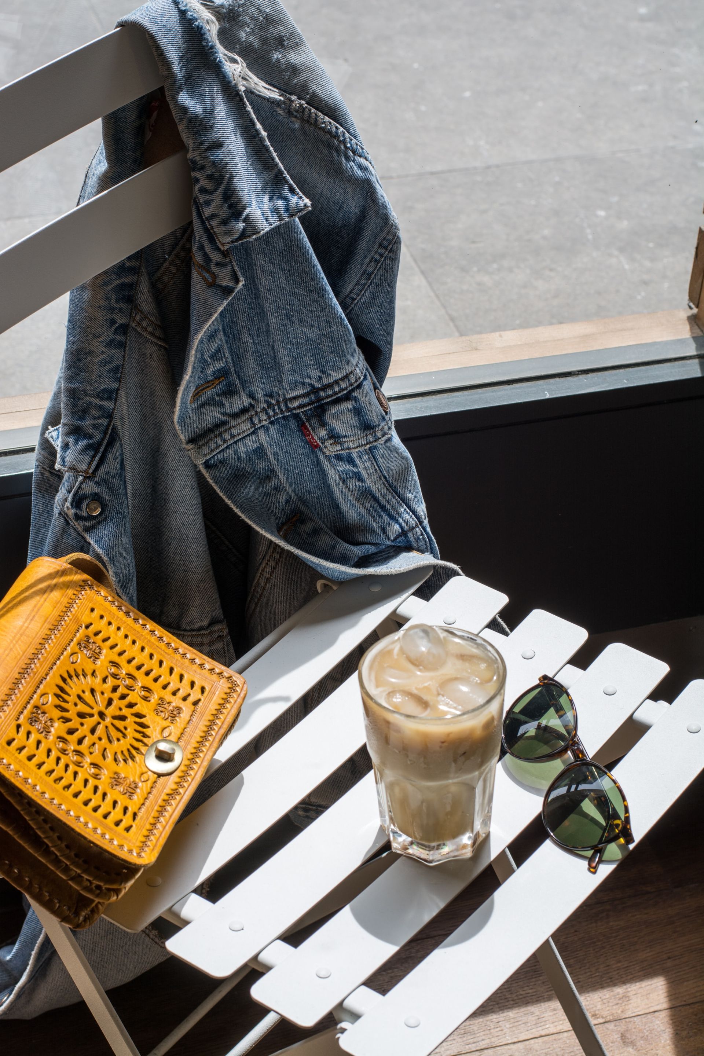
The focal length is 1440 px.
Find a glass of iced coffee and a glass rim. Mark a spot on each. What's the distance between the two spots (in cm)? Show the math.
Glass of iced coffee: pixel (433, 736), depth: about 78.7 cm
Glass rim: pixel (437, 717), depth: about 78.3 cm
Gap across the image: about 1.1 cm
Depth gap = 78.7 - 78.3 = 0.4 cm
Total distance = sqrt(gap across the image^2 + depth gap^2) = sqrt(1.1^2 + 0.4^2) = 1.2 cm
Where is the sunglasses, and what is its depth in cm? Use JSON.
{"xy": [578, 785], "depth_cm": 87.2}
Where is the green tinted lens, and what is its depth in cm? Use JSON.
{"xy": [584, 807], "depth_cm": 86.2}
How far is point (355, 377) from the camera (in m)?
0.98
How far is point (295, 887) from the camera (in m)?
0.86
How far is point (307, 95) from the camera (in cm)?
92.4
